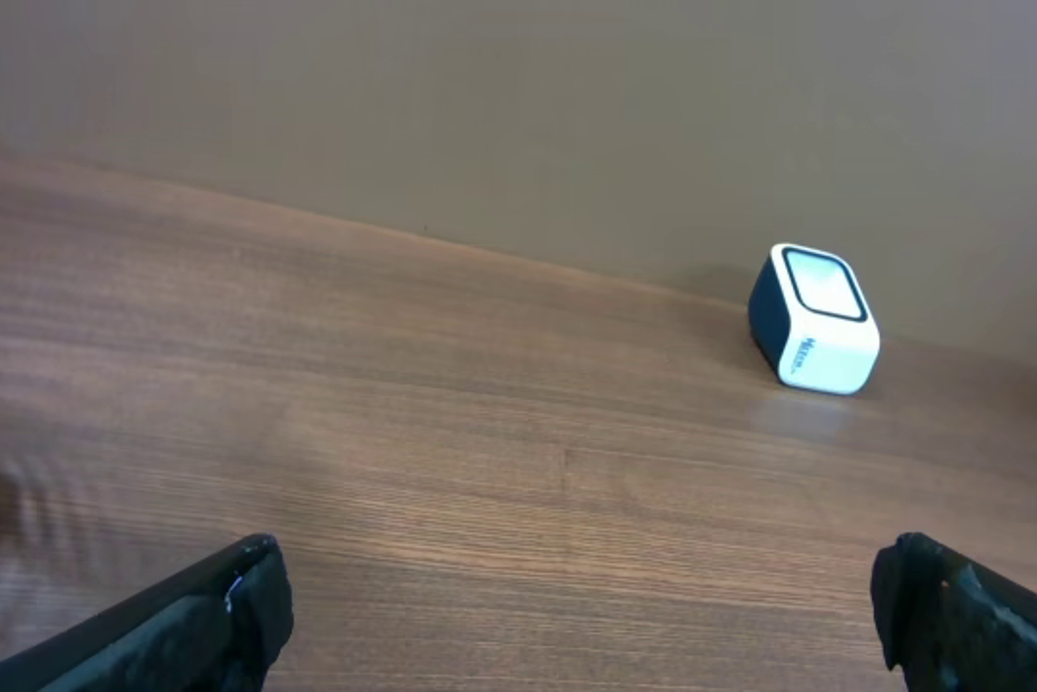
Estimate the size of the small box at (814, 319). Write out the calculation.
Actual size ~ 11.5 cm
Opposite edges: (750, 306), (878, 332)
Size in pixels = sqrt((878 - 750)**2 + (332 - 306)**2) = 131 px
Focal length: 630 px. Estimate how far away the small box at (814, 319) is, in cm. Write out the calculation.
Distance = focal length * actual size / size in pixels = 630 * 11.5 / 131 = 55.3 cm
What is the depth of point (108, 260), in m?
0.43
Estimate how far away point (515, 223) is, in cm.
61.1
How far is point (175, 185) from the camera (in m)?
0.56
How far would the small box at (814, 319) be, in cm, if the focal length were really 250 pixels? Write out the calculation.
Distance = focal length * actual size / size in pixels = 250 * 11.5 / 131 = 21.9 cm
